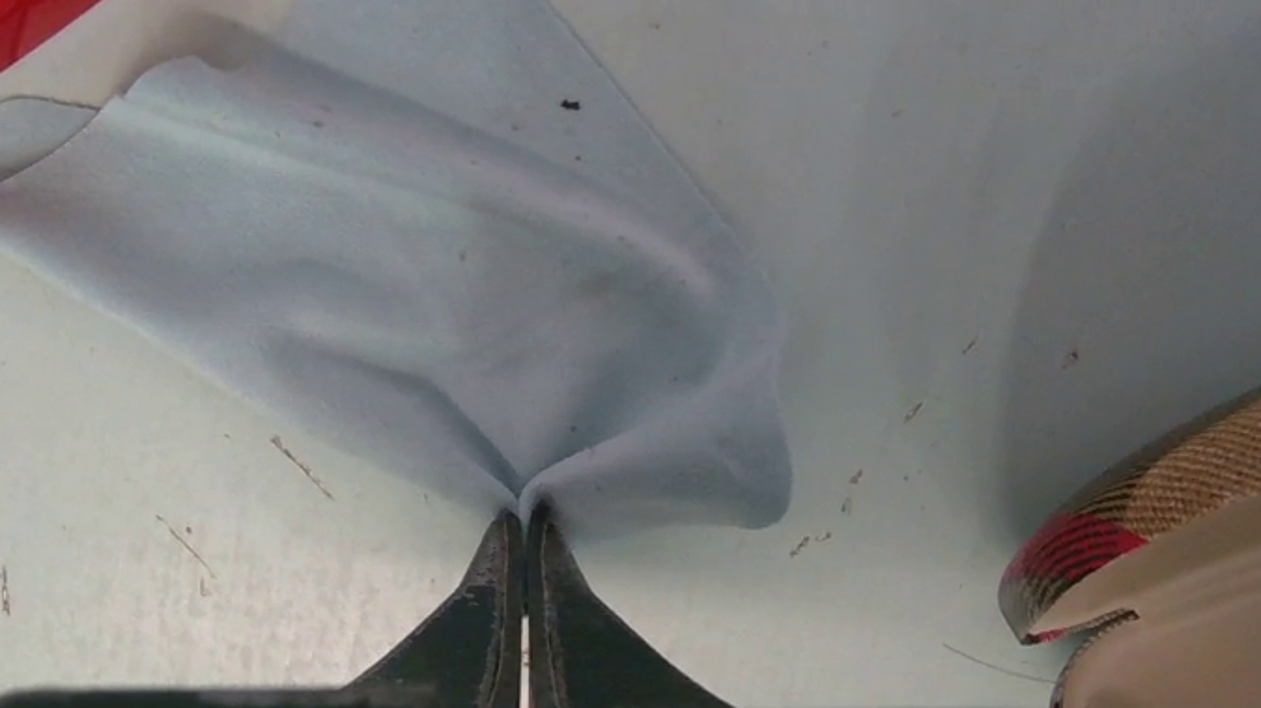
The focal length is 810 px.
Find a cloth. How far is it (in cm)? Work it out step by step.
Position in the image: (391, 215)
Edge pixels: (150, 71), (778, 400)
Span in the image = sqrt((778 - 150)^2 + (400 - 71)^2) = 709 px
Real span ≈ 12.1 cm
Depth = focal length * real span / span in the image = 810 * 12.1 / 709 = 13.8 cm
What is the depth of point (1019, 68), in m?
0.130
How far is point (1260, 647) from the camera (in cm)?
14.9
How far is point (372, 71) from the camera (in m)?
0.132
